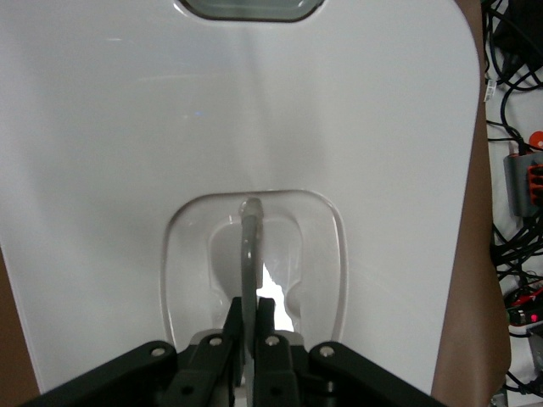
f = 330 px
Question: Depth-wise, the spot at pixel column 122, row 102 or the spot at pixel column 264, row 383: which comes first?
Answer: spot at pixel column 264, row 383

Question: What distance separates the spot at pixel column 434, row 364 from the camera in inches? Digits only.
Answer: 9.0

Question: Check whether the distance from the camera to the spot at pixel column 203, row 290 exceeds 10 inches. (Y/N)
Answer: N

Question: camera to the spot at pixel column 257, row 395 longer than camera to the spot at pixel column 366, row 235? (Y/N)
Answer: N

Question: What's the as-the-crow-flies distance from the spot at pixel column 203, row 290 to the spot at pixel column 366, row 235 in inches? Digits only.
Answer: 3.9

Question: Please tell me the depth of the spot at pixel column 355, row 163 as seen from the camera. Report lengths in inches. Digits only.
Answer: 7.1

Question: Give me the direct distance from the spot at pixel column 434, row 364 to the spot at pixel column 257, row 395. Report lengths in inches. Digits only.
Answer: 7.7

